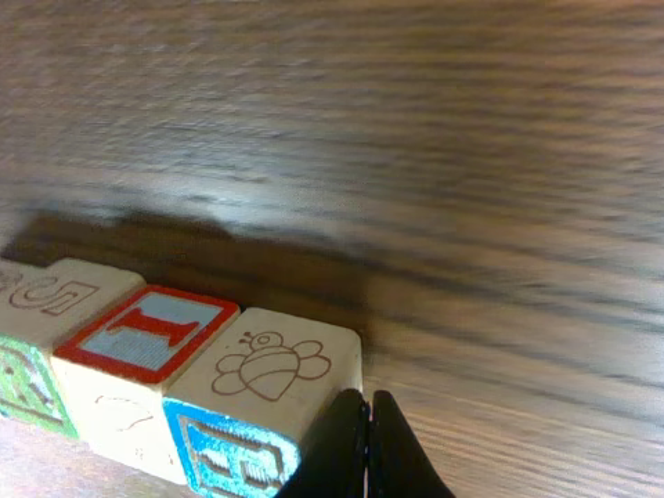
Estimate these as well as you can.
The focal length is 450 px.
Depth-wise, of the surface at <354, 54> and the surface at <24, 335>, the nearer is the surface at <354, 54>.
Seen from the camera, the surface at <15, 42> lies at a depth of 10.3 centimeters.
The actual distance between the surface at <418, 389> and the surface at <15, 42> is close to 11.8 centimeters.
The surface at <418, 389> appears at a camera distance of 10.1 centimeters.
A string stretched from the surface at <354, 54> to the surface at <228, 29> would measure 2.4 centimeters.
The surface at <109, 376> is at a depth of 9.2 centimeters.
